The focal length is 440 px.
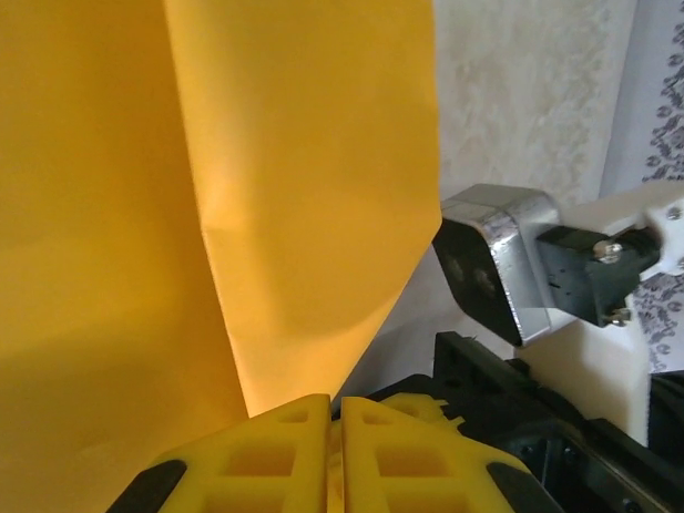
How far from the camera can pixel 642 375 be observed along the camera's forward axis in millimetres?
117

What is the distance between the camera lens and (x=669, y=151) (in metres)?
0.54

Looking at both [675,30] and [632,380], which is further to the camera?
[675,30]

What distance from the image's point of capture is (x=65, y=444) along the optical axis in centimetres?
8.4

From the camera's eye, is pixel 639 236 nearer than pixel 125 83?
No

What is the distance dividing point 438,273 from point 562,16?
0.21m

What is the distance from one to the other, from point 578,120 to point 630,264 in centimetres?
32.4

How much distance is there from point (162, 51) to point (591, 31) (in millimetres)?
389

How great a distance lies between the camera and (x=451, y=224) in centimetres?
13.0

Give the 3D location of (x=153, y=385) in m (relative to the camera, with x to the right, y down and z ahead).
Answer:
(-0.042, 0.029, 0.096)

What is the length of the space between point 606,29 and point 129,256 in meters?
0.47

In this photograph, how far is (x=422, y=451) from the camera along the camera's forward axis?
0.236ft

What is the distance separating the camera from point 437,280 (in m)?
0.21

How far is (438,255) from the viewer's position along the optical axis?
0.487 feet

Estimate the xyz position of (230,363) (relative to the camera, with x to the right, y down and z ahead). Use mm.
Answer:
(-29, 28, 113)

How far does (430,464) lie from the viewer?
0.239 ft

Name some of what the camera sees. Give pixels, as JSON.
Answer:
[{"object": "paper", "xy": [307, 155]}]

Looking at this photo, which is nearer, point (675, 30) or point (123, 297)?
point (123, 297)
